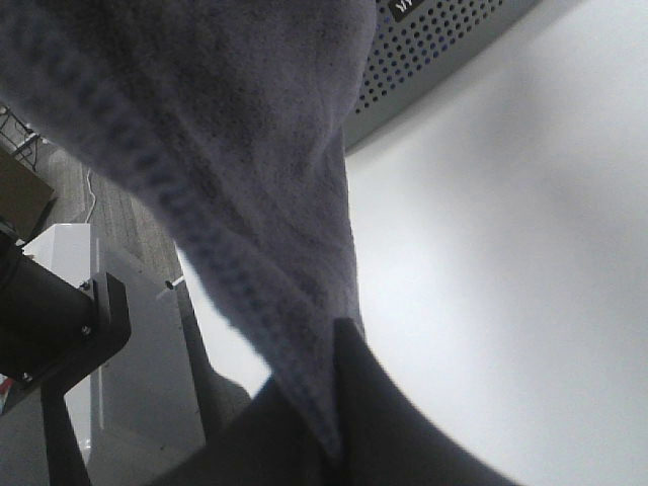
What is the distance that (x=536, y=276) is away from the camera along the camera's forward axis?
333mm

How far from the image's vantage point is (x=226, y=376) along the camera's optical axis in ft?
1.359

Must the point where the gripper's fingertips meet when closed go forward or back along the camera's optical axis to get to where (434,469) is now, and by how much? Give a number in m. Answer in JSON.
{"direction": "back", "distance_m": 0.058}

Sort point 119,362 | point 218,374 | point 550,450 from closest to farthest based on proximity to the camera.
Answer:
point 550,450
point 218,374
point 119,362

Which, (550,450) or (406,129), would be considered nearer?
(550,450)

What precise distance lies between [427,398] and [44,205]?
2.138 meters

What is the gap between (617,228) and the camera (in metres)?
0.327

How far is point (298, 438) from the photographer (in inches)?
2.80

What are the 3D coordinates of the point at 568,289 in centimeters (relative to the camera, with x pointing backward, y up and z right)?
(-31.8, -4.0, 15.2)

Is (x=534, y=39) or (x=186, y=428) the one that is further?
(x=186, y=428)

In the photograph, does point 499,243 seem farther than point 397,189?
No

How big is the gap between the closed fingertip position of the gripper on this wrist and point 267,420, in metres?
0.045

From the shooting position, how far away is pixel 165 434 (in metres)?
0.974

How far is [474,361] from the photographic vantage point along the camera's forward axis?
1.050 ft

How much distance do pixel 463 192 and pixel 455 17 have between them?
0.174 meters

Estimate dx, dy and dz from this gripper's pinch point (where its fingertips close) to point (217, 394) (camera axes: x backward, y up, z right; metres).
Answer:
(-1.081, -0.367, -0.253)

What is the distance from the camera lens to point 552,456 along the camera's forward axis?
0.270 metres

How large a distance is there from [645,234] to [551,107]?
0.142 meters

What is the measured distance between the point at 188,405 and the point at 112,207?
1038 millimetres

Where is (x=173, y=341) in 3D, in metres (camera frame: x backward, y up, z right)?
(-1.177, -0.269, -0.349)

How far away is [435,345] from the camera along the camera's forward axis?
33.9 cm

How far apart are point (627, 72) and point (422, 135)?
0.542ft

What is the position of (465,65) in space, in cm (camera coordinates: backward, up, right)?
(-49.8, 15.7, 13.8)

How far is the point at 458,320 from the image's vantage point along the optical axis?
1.123ft

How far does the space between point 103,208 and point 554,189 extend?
1.839 m

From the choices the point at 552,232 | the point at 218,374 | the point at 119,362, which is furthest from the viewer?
the point at 119,362

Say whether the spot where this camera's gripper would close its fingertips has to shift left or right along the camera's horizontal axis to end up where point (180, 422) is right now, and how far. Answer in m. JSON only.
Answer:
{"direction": "left", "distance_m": 0.291}
